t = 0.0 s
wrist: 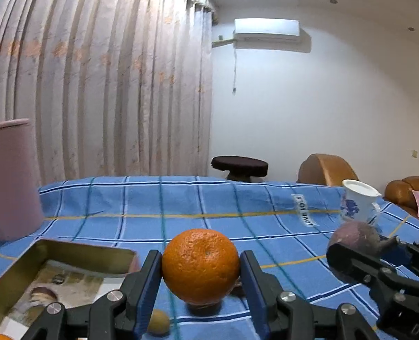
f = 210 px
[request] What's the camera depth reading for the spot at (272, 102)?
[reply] approx. 97.4 in
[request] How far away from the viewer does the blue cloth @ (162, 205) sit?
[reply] approx. 16.1 in
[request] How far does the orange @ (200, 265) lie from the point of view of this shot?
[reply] approx. 3.9 in
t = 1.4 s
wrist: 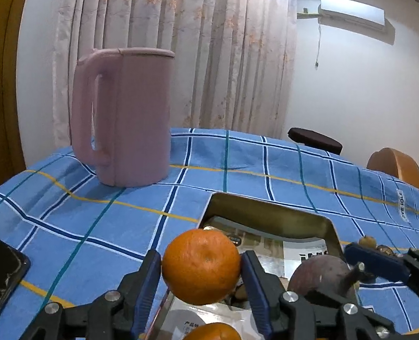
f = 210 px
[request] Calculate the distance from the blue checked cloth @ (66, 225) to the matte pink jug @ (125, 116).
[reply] approx. 6.6 in
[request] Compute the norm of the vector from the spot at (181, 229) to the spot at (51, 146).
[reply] approx. 30.6 in
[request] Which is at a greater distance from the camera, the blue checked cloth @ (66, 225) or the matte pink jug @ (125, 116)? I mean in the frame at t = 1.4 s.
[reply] the matte pink jug
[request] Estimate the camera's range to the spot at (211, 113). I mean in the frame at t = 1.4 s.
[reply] approx. 56.5 in
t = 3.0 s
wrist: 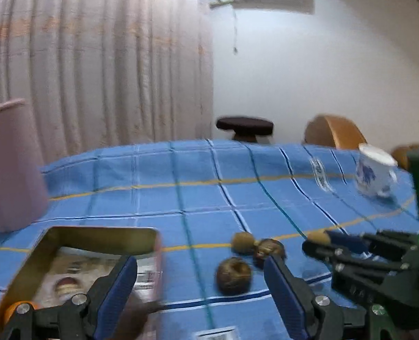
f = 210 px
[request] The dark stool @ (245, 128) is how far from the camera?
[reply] approx. 81.7 in
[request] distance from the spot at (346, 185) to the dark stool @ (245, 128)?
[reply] approx. 67.3 in
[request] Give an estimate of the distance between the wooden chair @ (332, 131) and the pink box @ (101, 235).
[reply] approx. 57.7 in
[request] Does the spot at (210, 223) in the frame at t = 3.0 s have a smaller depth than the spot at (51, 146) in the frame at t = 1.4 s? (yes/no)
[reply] yes
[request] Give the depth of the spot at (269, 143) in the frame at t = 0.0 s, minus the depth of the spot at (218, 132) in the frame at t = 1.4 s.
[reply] 84.0 in
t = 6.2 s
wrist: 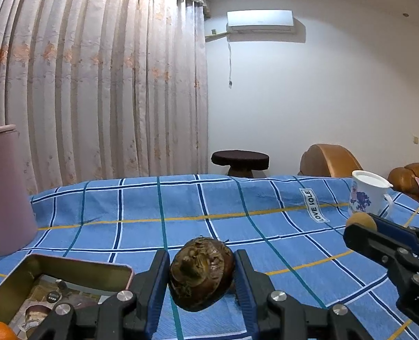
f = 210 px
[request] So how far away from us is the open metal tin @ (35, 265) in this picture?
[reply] approx. 6.8 in
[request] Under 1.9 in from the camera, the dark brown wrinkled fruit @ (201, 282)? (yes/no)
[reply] no
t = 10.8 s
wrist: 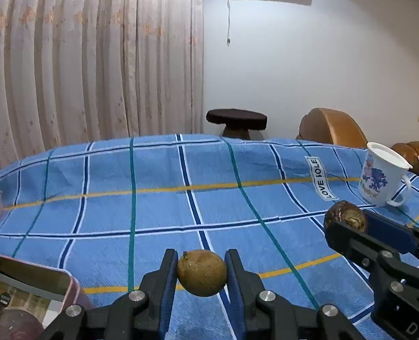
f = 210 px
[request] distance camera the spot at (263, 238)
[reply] approx. 8.8 in
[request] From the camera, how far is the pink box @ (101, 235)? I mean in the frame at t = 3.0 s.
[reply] approx. 8.2 in
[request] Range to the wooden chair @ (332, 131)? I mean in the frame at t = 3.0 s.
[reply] approx. 49.7 in
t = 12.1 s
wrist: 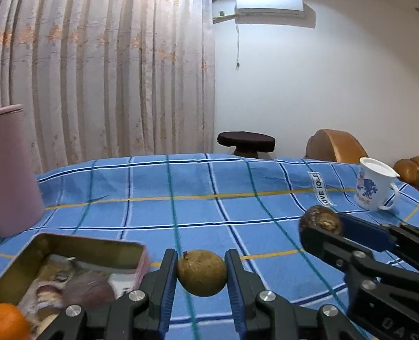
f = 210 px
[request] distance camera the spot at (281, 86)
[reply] approx. 92.0 in
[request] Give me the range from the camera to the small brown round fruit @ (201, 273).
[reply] approx. 3.8 in
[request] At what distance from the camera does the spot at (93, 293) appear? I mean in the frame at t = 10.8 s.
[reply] approx. 5.6 in
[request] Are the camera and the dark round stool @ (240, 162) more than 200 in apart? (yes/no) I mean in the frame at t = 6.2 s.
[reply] no
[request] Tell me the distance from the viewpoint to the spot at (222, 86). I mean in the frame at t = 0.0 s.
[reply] approx. 102.7 in
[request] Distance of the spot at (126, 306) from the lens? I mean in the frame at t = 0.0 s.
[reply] approx. 2.5 in
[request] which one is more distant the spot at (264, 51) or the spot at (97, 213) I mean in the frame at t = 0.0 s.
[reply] the spot at (264, 51)
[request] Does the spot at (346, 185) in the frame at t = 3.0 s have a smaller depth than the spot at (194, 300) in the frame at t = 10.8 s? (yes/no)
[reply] no
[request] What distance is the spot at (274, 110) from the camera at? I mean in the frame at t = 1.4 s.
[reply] approx. 88.2 in
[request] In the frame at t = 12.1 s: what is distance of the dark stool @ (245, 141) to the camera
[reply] approx. 82.4 in
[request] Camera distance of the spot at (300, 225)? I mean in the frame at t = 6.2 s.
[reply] approx. 14.4 in
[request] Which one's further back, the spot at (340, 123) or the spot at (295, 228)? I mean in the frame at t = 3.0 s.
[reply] the spot at (340, 123)
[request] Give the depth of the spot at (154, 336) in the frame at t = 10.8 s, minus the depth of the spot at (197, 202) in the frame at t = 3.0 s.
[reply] -11.0 in
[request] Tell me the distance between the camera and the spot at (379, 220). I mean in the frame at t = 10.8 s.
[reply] approx. 4.7 in
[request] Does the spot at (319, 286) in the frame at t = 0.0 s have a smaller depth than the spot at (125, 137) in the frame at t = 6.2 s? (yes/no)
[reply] yes
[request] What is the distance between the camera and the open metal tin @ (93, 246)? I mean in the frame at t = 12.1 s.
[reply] approx. 7.6 in
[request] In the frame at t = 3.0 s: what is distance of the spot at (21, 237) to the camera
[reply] approx. 8.9 in
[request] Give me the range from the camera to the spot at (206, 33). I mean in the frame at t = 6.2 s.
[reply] approx. 94.2 in
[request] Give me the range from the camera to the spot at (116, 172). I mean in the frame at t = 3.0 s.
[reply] approx. 15.0 in
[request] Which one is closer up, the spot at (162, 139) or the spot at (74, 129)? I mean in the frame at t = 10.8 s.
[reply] the spot at (162, 139)
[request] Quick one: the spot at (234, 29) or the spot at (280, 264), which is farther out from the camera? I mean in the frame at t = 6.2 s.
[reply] the spot at (234, 29)
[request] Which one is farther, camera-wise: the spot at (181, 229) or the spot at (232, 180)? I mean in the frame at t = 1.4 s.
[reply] the spot at (232, 180)
